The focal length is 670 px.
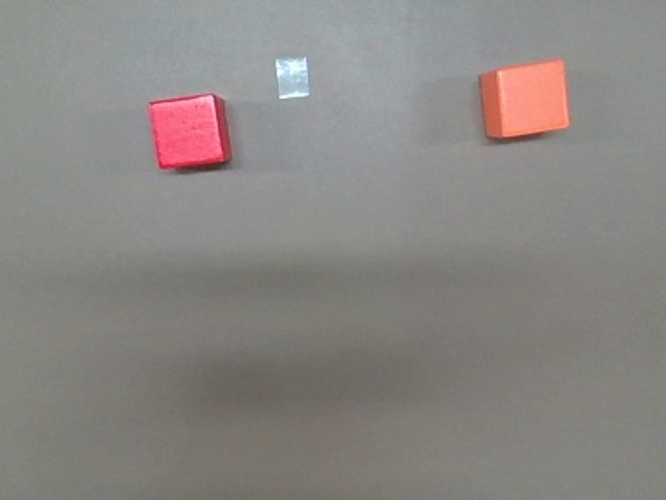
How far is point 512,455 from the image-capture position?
586 mm

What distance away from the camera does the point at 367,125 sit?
1.763 ft

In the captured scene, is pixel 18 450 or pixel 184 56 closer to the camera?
pixel 184 56

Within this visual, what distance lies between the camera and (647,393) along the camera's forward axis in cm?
58.2

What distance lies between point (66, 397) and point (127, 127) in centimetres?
23.5

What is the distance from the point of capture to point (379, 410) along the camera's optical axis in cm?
57.5

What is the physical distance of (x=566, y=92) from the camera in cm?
53.9

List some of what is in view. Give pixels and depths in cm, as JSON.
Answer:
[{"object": "orange cube", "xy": [526, 99], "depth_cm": 49.0}]

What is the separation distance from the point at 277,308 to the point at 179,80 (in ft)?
0.655

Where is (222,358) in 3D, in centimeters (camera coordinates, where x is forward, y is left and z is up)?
(56.3, 9.4, -9.2)

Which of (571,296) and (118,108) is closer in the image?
(118,108)

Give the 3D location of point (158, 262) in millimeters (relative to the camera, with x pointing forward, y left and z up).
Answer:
(548, 144, -10)

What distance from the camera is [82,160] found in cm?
53.3

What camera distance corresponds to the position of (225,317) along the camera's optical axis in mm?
558

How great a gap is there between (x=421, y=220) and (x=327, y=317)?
11.1 cm

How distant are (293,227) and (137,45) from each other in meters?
0.187

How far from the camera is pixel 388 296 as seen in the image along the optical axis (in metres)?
0.560
